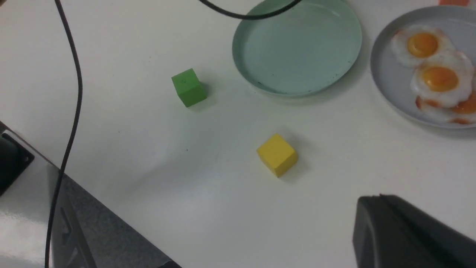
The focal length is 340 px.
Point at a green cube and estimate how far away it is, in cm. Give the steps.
Location: (188, 87)
Endpoints: (182, 72), (197, 103)
Size in pixels = sqrt((197 - 182)^2 + (103 - 72)^2) = 34 px
Physical size: about 4.8 cm
Distance from the camera = focal length * physical size / size in pixels = 340 * 4.8 / 34 = 48.0 cm
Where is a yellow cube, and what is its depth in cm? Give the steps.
Location: (277, 154)
Endpoints: (265, 141), (289, 168)
Size in pixels = sqrt((289 - 265)^2 + (168 - 141)^2) = 36 px
Physical size: about 4.5 cm
Distance from the camera = focal length * physical size / size in pixels = 340 * 4.5 / 36 = 42.5 cm
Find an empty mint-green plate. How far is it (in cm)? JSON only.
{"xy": [297, 48], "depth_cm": 50.5}
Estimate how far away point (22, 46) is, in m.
0.636
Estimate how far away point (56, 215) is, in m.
0.493
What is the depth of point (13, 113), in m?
0.570
